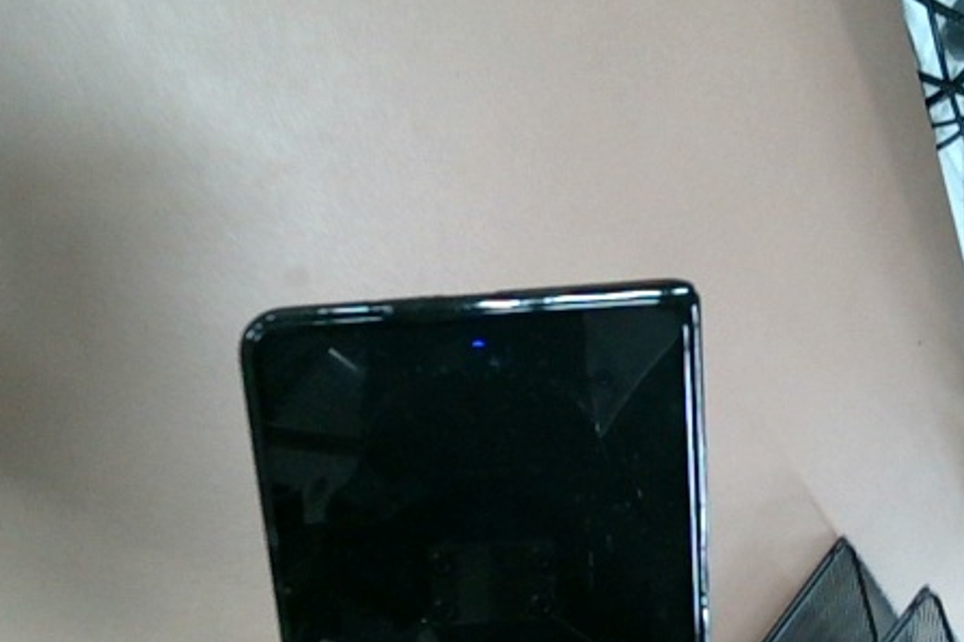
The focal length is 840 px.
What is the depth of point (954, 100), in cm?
48.1
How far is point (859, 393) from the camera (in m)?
0.529
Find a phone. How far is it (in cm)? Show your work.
Location: (479, 464)
Endpoints: (276, 598), (707, 584)
Size in pixels = √((707 − 276)² + (598 − 584)²) = 431 px
Physical size ≈ 7.2 cm
Distance from the camera = focal length × physical size ÷ size in pixels = 840 × 7.2 ÷ 431 = 14.0 cm
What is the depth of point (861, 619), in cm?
62.2
